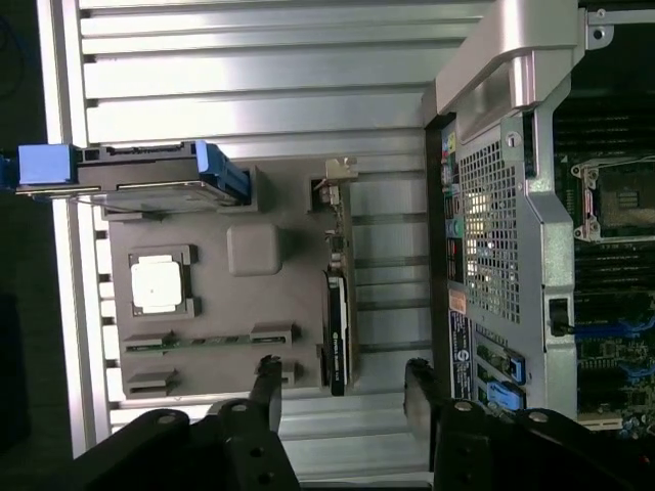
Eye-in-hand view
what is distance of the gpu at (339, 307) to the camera 29.0 cm
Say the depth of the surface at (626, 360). 36.0 cm
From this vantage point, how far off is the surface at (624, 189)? 35.3 cm
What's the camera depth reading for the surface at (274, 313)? 36.6 cm
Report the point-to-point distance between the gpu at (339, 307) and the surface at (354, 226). 10.3 cm
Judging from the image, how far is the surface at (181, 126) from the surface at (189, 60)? 6.0 cm
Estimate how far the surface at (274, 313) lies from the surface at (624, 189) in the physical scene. 33.1 cm
